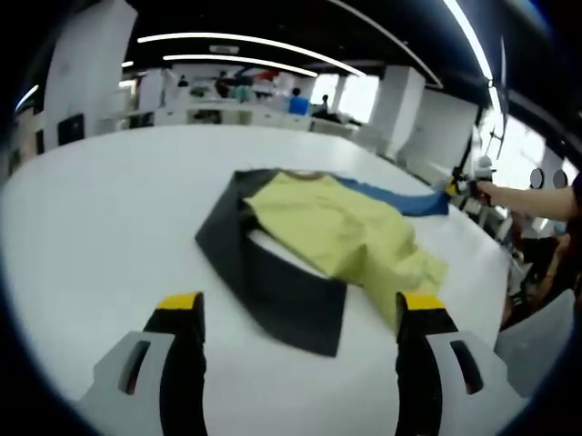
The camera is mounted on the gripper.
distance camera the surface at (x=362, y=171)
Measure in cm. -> 61.8
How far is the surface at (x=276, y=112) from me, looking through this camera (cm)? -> 207.9
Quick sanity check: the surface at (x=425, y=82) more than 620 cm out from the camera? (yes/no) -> No
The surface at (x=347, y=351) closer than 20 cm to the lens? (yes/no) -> Yes
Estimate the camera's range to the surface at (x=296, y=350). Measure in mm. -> 135
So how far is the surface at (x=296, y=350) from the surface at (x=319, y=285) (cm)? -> 7.9
